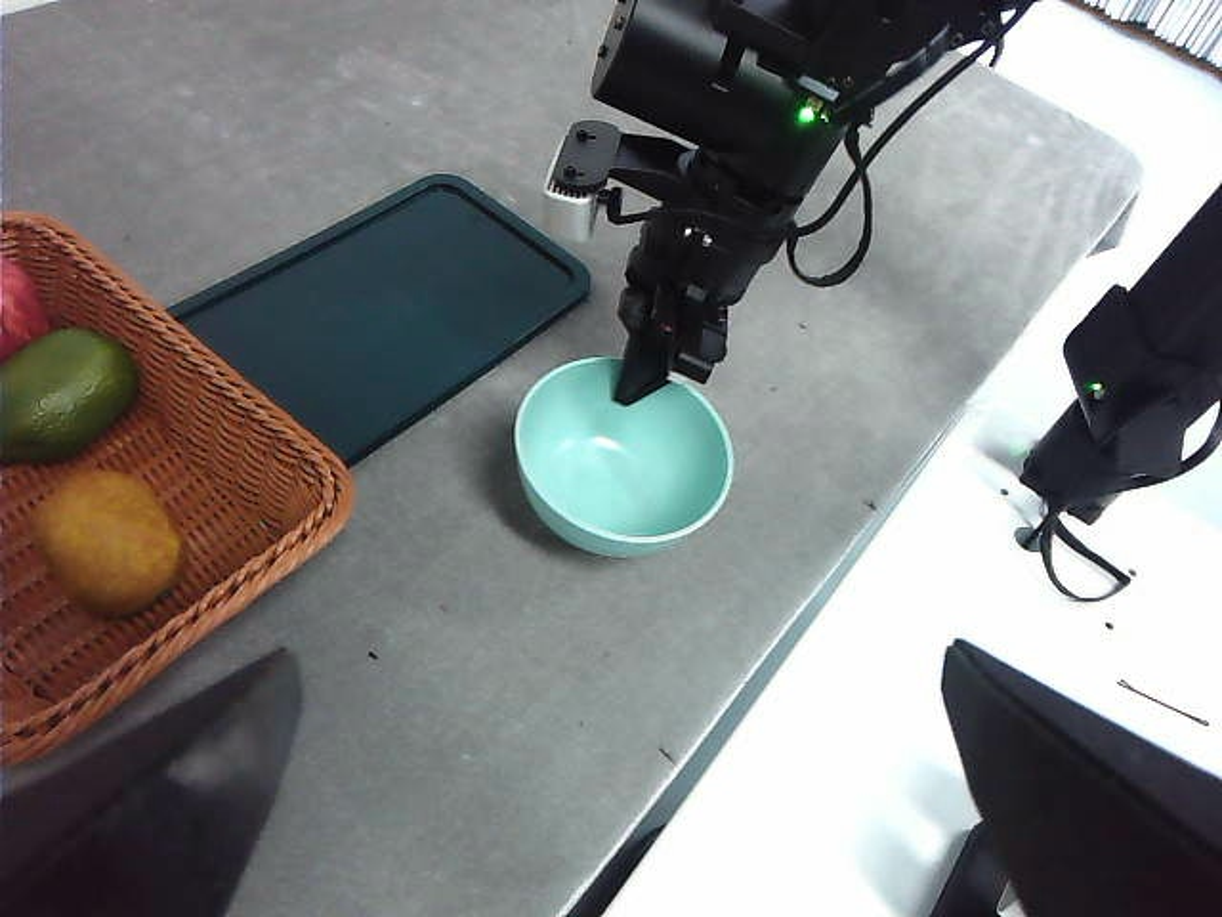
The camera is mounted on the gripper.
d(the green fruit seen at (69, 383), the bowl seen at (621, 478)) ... 29.4 cm.
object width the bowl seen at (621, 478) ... 12.2 cm.
